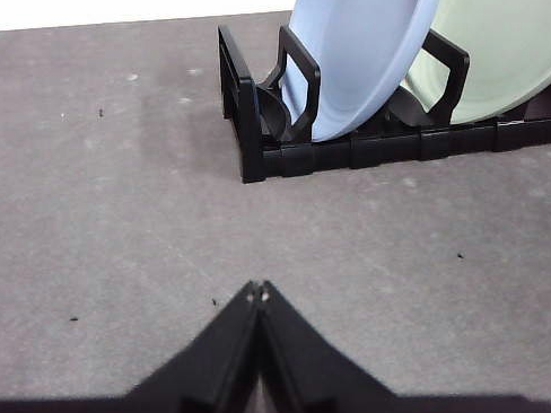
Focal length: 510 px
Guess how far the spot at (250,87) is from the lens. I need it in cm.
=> 32.6 cm
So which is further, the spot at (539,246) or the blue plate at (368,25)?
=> The blue plate at (368,25)
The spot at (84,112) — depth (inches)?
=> 17.9 in
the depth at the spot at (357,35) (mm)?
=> 392 mm
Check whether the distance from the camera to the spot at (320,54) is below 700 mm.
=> Yes
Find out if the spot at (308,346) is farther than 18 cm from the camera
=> No
